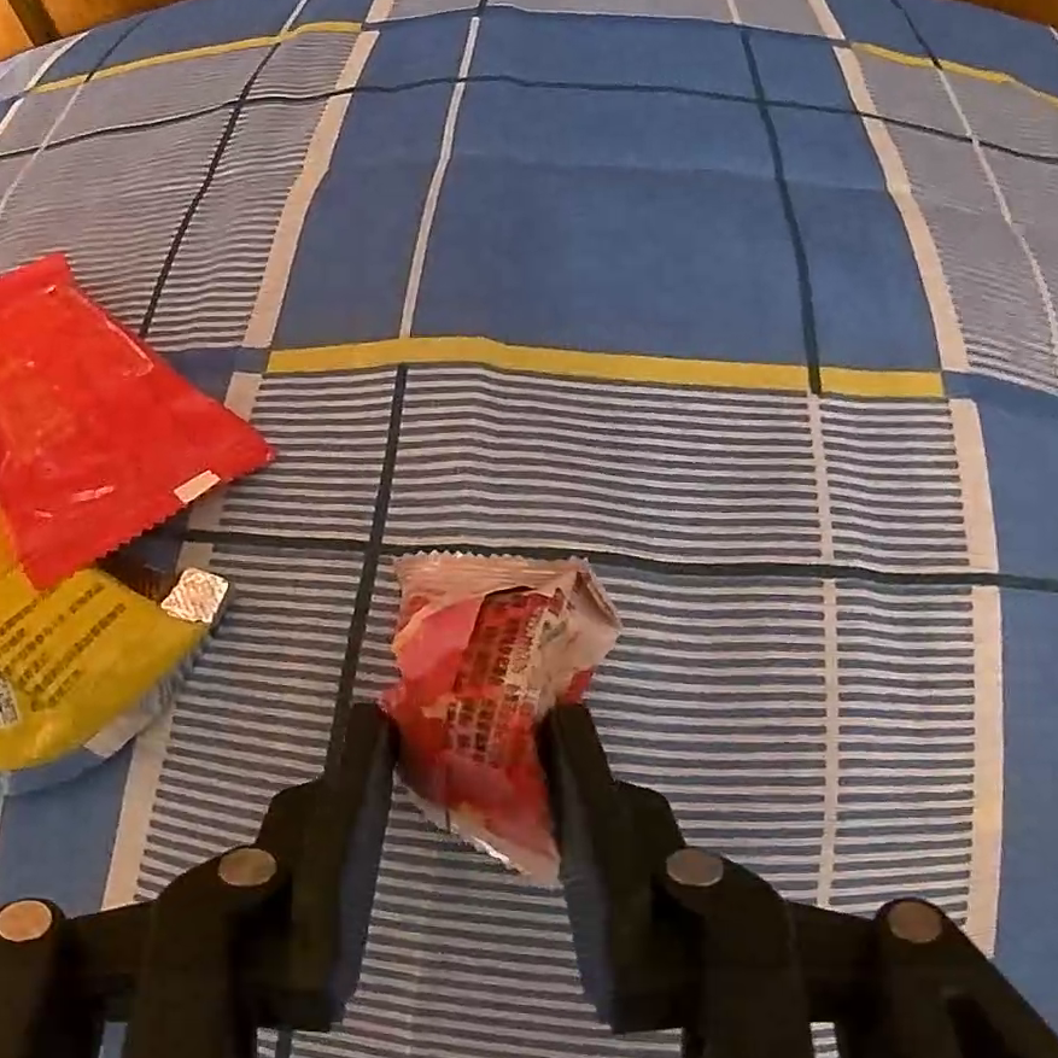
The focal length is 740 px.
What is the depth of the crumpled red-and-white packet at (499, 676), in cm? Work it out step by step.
Real size: about 4.7 cm
Endpoints: (482, 847), (512, 557)
Size in pixels = sqrt((512 - 482)^2 + (847 - 557)^2) = 292 px
Distance from the camera = focal length * real size / size in pixels = 740 * 4.7 / 292 = 11.9 cm
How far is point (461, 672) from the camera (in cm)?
11.2
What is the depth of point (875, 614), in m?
0.129
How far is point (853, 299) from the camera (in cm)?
15.7
